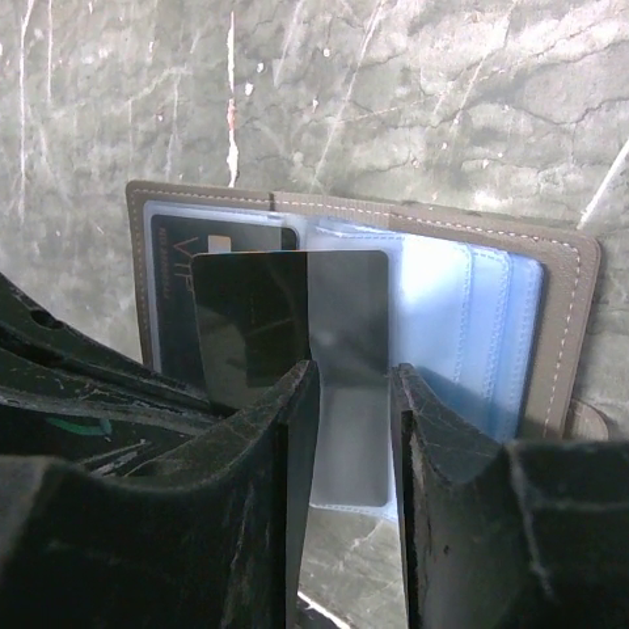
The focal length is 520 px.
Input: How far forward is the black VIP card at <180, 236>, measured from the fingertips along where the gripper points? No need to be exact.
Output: In the pointing direction, the distance still to close between the jaws and the black VIP card at <180, 236> is 2 in.
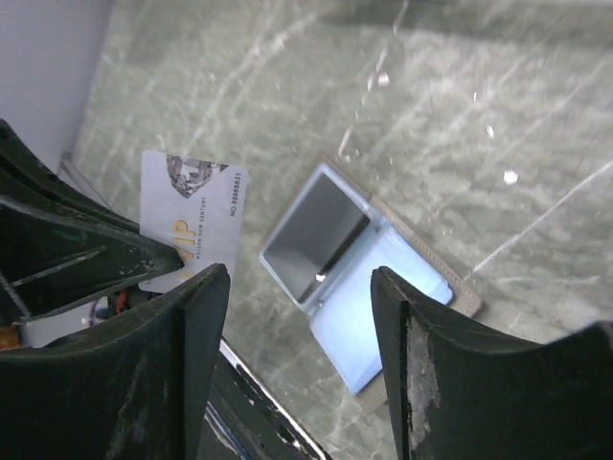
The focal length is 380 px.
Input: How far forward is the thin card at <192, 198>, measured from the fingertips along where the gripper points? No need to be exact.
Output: In the pointing direction, the distance still to close between the jaws and the thin card at <192, 198> is 2 in.
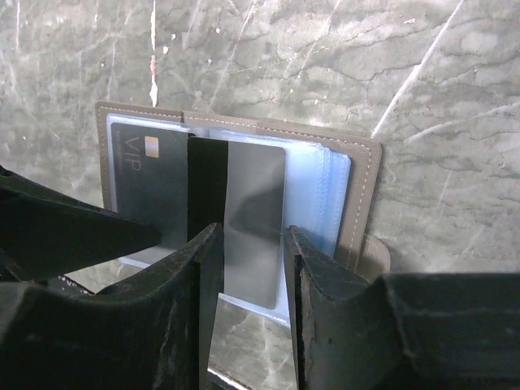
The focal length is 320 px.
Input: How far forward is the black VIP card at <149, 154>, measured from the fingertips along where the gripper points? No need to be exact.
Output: In the pointing direction, the distance still to close between the jaws and the black VIP card at <149, 154> is 2 in.
